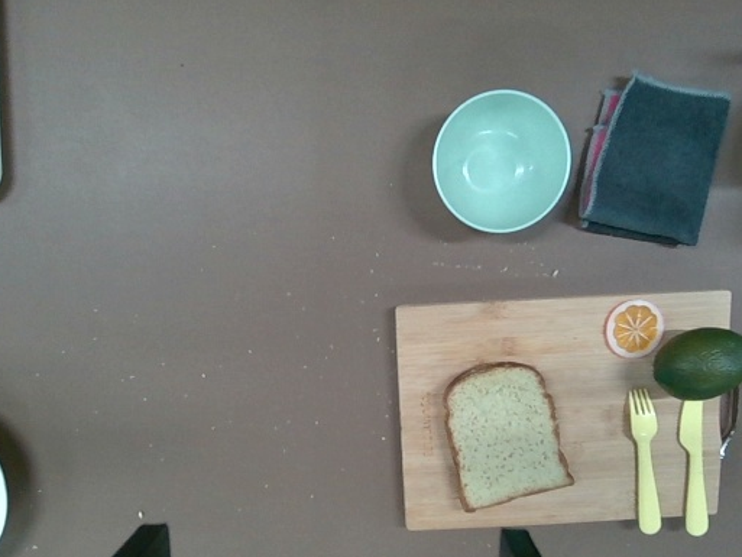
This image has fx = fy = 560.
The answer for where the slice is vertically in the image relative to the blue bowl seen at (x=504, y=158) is down.
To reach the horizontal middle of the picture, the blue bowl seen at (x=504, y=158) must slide left.
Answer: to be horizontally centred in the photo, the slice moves left.
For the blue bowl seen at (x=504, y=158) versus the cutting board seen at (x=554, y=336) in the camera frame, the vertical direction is up.
